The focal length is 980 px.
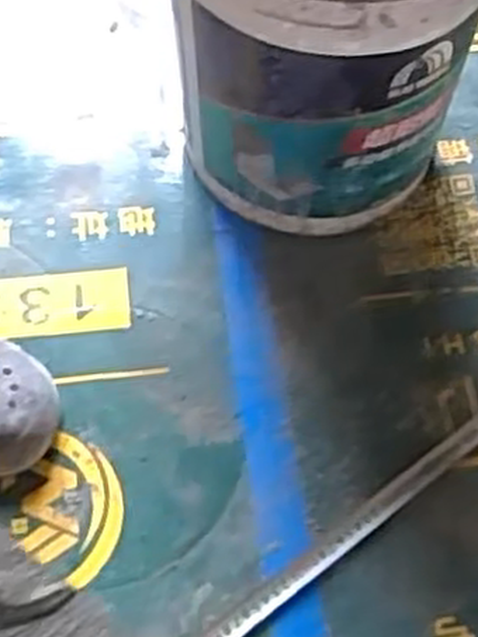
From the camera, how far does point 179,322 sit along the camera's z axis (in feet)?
3.11

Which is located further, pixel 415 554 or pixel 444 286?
pixel 444 286

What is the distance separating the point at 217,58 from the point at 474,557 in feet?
1.58

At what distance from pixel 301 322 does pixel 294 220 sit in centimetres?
10.3

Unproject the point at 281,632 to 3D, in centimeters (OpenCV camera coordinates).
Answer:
(3.5, 24.8, 79.3)

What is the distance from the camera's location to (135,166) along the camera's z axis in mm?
1051

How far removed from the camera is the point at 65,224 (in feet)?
3.29

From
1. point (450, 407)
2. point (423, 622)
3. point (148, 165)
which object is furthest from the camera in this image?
point (148, 165)

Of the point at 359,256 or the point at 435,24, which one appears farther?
the point at 359,256

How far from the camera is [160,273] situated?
976mm

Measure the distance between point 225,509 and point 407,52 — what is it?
41.1 centimetres

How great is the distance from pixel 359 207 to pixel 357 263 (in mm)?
60

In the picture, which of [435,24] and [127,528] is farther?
[127,528]

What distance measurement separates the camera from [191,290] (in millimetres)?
967

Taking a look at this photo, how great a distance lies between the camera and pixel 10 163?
1.03 m

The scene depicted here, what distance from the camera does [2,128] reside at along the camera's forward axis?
3.466ft

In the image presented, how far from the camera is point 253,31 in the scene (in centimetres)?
75.4

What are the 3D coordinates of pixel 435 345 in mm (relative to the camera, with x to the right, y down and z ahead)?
(188, 25, 934)

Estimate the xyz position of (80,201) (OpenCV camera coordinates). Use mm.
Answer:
(-162, -120, 1014)

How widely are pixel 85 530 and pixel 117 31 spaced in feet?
1.95

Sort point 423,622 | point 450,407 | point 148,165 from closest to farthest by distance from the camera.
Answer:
point 423,622, point 450,407, point 148,165

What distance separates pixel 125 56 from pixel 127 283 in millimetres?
339

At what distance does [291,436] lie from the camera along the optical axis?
89.4cm
